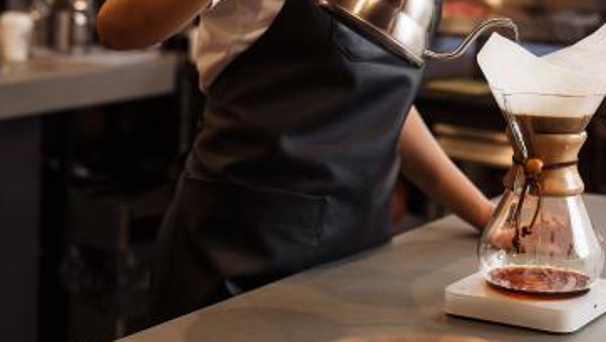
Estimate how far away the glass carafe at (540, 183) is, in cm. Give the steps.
Opposite edges: (544, 94), (540, 296)
Physical size ≈ 22.0 cm
Size in pixels = √((544 − 540)² + (296 − 94)²) = 202 px
Focal length ≈ 1400 px
Depth = focal length × physical size ÷ size in pixels = 1400 × 22.0 ÷ 202 = 152.5 cm
